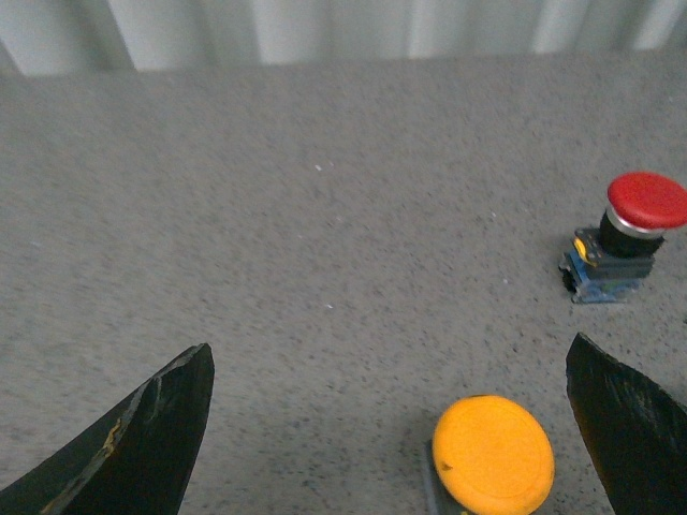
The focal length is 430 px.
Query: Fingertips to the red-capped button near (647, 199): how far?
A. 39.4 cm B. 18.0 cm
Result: B
